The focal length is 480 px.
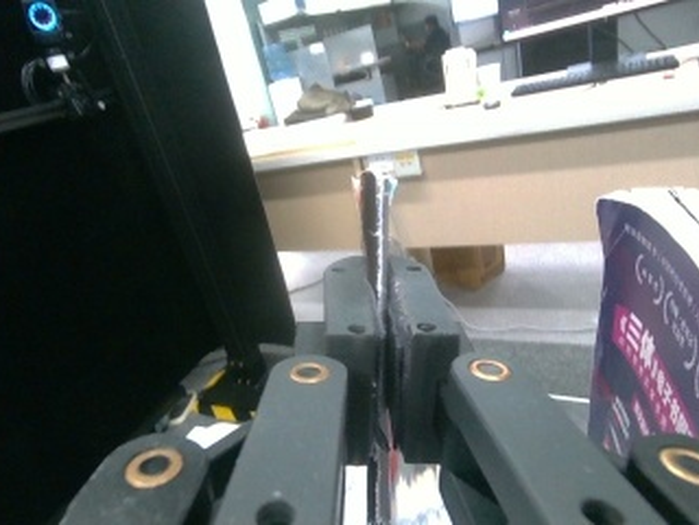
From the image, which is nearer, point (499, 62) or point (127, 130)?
point (127, 130)

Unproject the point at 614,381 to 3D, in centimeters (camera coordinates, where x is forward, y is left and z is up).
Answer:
(26.5, -14.5, -6.5)

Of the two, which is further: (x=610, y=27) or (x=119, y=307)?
(x=610, y=27)

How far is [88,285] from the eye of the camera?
1.30 metres

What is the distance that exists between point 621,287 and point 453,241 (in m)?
1.41

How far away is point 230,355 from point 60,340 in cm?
59.3

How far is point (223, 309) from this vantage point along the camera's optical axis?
1.59 m

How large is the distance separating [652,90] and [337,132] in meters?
0.96

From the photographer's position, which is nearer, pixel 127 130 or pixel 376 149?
pixel 127 130

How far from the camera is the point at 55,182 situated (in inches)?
47.48

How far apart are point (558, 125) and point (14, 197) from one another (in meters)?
1.41

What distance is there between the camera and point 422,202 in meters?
1.61

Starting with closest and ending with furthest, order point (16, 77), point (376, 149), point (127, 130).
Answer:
point (16, 77)
point (127, 130)
point (376, 149)

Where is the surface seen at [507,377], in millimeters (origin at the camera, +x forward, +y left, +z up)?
(71, -23, -17)

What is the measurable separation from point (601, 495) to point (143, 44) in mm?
1492

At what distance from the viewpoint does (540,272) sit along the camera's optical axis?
2.03 meters

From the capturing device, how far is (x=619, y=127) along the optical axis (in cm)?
127.6

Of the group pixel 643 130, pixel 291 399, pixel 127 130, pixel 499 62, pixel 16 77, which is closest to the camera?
pixel 291 399

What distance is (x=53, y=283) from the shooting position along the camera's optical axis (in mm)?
1212

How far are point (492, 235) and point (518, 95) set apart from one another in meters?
0.46

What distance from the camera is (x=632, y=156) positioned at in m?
1.30

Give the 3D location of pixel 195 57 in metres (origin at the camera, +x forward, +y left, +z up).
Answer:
(1.263, 0.416, 0.552)

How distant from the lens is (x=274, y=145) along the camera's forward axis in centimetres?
179.8
